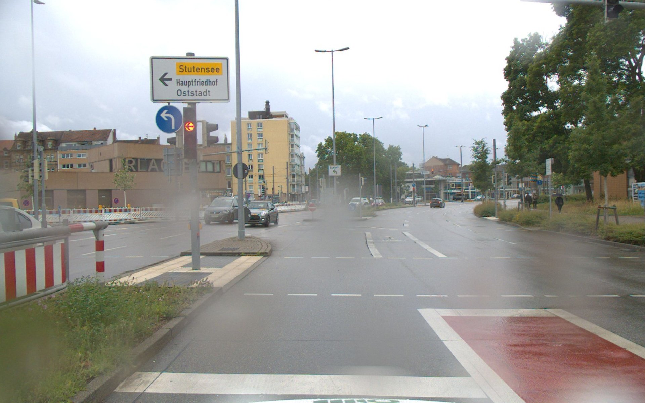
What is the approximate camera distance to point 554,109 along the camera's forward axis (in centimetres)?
5032

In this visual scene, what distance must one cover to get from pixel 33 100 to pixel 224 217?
1260cm

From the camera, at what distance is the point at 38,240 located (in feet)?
21.9

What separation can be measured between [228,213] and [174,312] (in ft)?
95.7

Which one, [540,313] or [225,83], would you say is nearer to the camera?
[540,313]

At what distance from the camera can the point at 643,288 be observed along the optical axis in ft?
30.8

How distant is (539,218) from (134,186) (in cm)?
3624

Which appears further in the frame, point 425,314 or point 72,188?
point 72,188

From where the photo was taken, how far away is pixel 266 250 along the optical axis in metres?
15.4

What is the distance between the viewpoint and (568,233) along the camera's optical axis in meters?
22.5

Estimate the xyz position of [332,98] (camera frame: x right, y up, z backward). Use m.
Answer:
(0.32, 7.16, -40.68)

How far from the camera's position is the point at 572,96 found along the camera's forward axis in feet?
140

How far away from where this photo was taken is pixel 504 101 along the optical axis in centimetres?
5272

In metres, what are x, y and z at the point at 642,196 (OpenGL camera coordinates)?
(21.04, 0.10, -36.24)

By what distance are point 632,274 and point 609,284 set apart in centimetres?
176

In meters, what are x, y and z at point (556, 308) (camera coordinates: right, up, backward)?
(3.27, -1.49, -7.74)

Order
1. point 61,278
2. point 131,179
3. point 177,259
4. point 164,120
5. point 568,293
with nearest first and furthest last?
point 61,278 → point 568,293 → point 164,120 → point 177,259 → point 131,179

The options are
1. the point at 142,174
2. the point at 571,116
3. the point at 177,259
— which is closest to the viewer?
the point at 177,259

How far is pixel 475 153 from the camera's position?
5190cm

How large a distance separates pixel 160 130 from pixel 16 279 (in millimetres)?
6338

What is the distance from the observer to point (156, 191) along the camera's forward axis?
2336 inches

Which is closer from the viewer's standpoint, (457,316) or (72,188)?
(457,316)

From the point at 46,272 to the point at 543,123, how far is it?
45.4 meters
